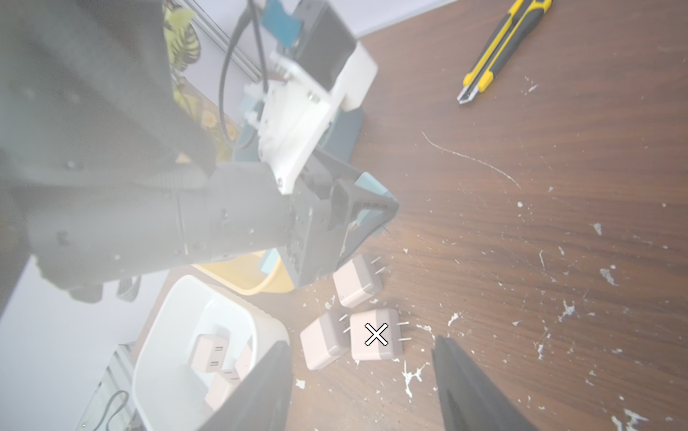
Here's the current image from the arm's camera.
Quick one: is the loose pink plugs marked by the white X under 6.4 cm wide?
Yep.

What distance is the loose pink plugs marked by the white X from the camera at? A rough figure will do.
About 24 cm.

